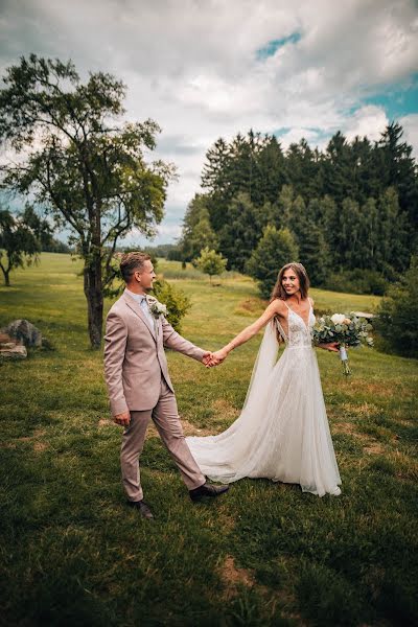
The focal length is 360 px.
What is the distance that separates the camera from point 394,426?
23.0 ft

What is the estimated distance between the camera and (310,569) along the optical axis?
3.17 meters

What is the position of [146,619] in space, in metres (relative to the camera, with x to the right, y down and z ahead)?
(-0.46, 2.27, 2.65)

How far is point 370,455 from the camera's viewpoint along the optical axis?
18.8 ft

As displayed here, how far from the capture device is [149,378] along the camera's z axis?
3.92 m

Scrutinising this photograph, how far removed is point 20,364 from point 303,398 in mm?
9557

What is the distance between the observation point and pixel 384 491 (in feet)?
14.8

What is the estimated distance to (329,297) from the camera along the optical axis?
4859 cm

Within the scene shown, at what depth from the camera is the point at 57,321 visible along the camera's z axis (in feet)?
77.7

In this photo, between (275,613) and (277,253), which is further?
(277,253)

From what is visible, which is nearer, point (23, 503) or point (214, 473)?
point (23, 503)

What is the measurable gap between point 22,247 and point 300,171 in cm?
7106

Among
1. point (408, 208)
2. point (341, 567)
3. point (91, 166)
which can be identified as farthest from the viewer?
point (408, 208)

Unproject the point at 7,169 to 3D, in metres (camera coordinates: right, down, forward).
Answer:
(-8.06, -5.75, 14.28)

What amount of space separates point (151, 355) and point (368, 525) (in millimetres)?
2953

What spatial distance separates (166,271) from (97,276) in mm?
50798

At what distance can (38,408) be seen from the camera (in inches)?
286

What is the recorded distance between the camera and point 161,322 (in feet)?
14.2

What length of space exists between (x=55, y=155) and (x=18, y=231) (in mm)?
5301

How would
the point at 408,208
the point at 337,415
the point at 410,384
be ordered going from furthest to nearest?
the point at 408,208 → the point at 410,384 → the point at 337,415

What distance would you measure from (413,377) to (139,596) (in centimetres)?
1274

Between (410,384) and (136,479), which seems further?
(410,384)

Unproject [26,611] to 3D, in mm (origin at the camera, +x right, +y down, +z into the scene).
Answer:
(-1349, 2208, 2639)
